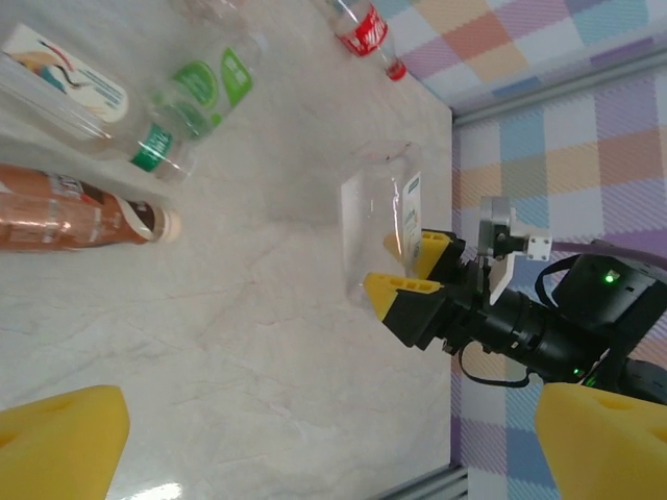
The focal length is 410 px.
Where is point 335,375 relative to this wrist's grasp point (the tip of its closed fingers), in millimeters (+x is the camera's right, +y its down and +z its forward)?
(9, 129, 449)

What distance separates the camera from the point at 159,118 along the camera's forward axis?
35.3cm

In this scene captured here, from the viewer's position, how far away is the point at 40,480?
0.067 meters

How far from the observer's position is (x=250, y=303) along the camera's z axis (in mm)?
453

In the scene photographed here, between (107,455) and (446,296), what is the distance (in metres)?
0.281

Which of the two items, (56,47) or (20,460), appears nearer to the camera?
(20,460)

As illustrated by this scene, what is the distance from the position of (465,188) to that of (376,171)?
65.1 cm

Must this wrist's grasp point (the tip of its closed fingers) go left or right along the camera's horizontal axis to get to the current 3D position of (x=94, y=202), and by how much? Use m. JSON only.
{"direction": "left", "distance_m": 0.171}

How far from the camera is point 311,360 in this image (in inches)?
20.14

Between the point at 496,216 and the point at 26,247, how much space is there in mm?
335

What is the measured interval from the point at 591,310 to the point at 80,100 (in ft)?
1.358

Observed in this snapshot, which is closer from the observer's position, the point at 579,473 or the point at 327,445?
the point at 579,473

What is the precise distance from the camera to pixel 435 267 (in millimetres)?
400

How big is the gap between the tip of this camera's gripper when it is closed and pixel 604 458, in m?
0.053

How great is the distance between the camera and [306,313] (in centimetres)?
51.4

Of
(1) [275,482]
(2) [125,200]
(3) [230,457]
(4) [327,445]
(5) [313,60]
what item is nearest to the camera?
(2) [125,200]

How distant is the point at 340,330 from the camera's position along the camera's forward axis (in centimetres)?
55.6

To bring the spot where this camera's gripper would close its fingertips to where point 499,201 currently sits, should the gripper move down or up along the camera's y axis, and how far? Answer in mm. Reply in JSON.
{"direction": "up", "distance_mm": 76}

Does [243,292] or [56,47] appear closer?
[56,47]

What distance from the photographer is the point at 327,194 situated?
1.842ft

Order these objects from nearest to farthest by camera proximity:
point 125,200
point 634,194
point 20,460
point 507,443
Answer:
point 20,460, point 125,200, point 634,194, point 507,443

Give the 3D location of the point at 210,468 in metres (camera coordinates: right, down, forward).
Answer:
(-0.116, 0.214, 0.400)

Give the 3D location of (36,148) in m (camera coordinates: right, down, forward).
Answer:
(-0.227, -0.080, 0.316)

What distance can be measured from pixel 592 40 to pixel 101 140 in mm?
766

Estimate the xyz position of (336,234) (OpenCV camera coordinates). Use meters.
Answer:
(0.012, -0.023, 0.566)

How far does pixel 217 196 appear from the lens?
432 millimetres

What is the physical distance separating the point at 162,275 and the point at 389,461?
44.8 cm
